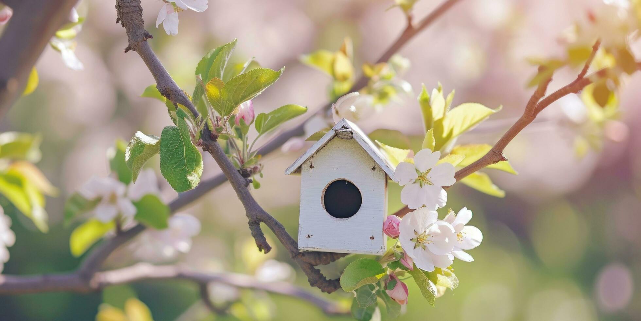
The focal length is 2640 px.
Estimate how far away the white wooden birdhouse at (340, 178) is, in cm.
181.7
